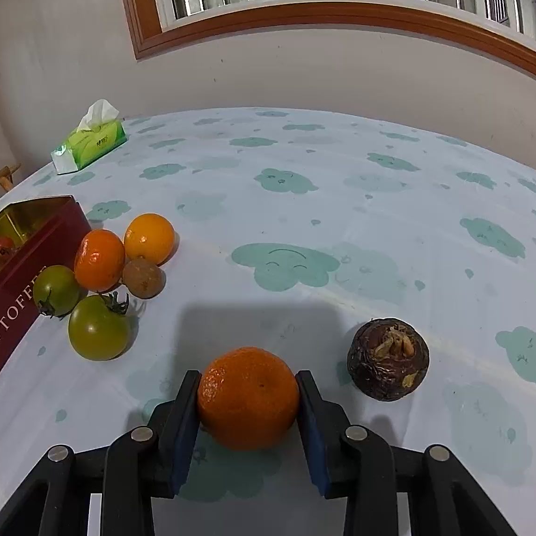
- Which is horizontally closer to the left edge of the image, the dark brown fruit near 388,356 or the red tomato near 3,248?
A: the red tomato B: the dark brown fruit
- A
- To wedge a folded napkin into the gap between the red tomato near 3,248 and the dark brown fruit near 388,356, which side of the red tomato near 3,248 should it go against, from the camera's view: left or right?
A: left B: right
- B
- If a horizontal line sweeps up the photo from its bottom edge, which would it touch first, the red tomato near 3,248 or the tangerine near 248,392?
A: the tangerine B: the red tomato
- A
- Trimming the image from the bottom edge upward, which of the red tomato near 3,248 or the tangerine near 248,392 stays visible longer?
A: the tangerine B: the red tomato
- B
